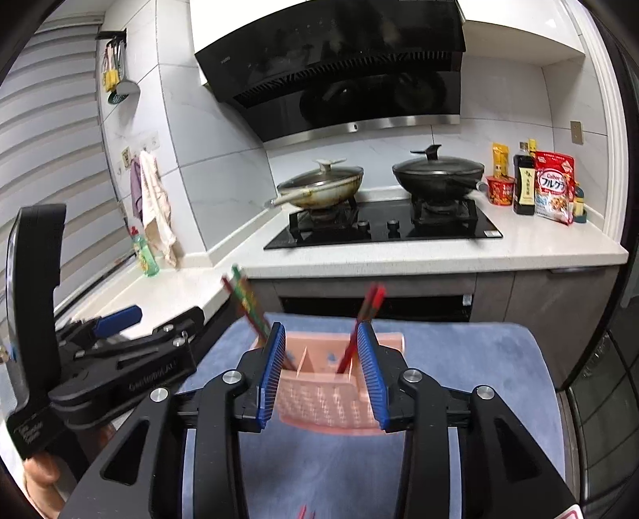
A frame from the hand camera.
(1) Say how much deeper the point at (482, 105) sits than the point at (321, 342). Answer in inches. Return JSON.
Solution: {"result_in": 17.5}
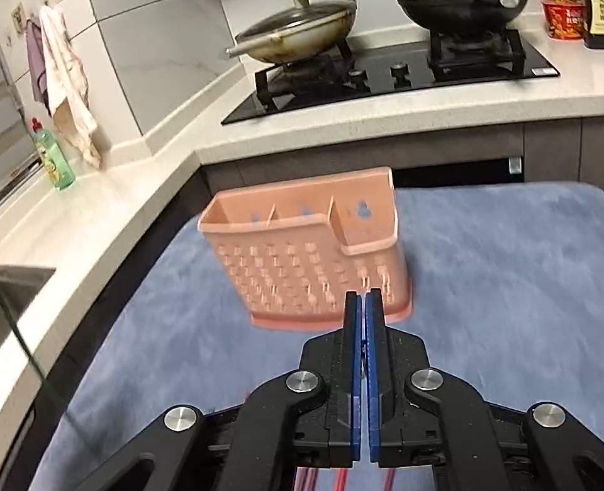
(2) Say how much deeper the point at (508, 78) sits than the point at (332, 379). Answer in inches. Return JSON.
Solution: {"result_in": 21.3}
